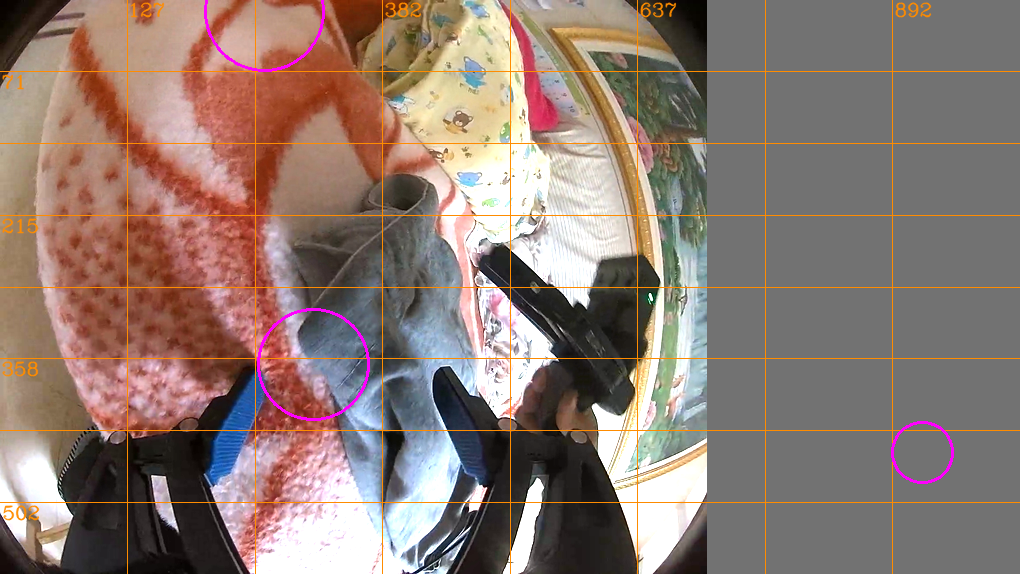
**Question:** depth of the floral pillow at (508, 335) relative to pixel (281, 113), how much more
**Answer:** 348 mm

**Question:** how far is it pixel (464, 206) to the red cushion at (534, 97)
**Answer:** 407 mm

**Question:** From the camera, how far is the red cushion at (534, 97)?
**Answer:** 378 mm

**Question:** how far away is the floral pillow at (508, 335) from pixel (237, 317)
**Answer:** 524 mm

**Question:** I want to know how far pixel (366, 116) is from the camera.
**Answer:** 187 mm

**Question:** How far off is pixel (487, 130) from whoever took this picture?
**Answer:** 228 mm

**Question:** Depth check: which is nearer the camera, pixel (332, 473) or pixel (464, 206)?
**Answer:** pixel (332, 473)

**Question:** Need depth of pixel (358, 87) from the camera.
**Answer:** 172 mm

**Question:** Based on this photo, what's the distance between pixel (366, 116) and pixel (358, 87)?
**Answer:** 27 mm

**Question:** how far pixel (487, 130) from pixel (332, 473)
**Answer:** 345 mm

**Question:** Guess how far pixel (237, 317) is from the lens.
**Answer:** 116 mm

